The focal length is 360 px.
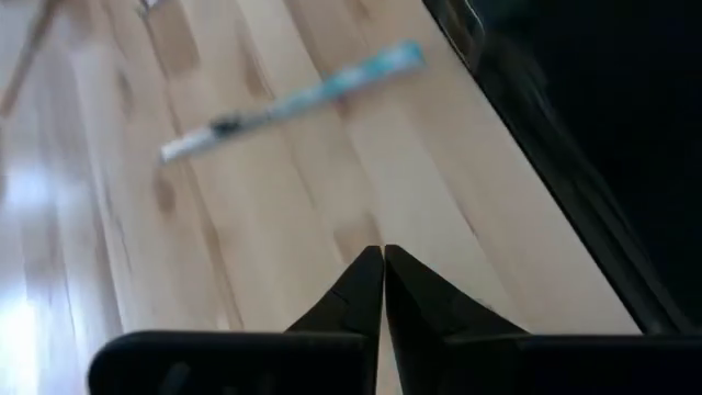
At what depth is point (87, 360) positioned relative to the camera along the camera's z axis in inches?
10.62

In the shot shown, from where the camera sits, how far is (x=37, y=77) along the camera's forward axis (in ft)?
1.17

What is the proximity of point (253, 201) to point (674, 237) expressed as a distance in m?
0.25

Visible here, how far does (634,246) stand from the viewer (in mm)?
189

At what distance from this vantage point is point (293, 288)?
0.777 feet

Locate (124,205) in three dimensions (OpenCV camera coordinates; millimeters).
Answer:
(-189, 4, 291)

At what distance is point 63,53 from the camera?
1.162ft

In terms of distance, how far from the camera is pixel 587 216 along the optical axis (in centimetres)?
19.7

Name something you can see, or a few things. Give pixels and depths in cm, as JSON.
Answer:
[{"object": "pale-teal knife", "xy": [296, 99], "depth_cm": 26.6}]

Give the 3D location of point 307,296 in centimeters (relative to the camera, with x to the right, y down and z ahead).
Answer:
(-3.0, 6.3, 23.3)

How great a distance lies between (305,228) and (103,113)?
0.23 metres

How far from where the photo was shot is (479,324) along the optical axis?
6.1 centimetres

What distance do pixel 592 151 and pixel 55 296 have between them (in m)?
0.41

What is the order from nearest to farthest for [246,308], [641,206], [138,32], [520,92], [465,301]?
[465,301], [641,206], [520,92], [246,308], [138,32]

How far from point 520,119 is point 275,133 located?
16.7cm

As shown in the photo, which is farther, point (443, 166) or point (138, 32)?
point (138, 32)

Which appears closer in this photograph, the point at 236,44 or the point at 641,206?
the point at 641,206

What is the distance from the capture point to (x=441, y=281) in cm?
7.7
